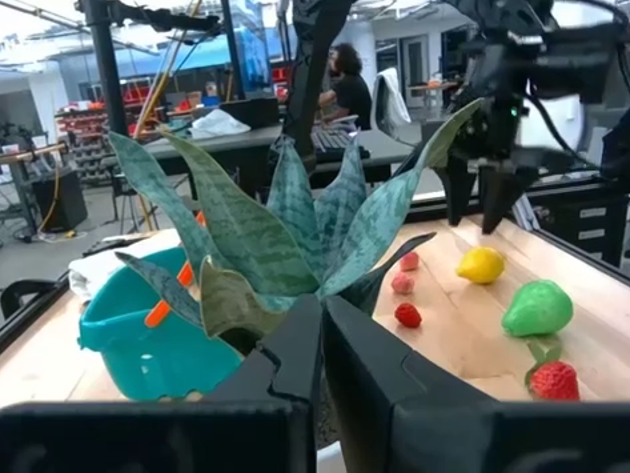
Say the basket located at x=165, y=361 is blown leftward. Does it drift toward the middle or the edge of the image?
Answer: The edge.
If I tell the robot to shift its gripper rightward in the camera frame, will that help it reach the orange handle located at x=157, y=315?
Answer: No.
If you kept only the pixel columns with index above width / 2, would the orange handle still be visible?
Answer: No.
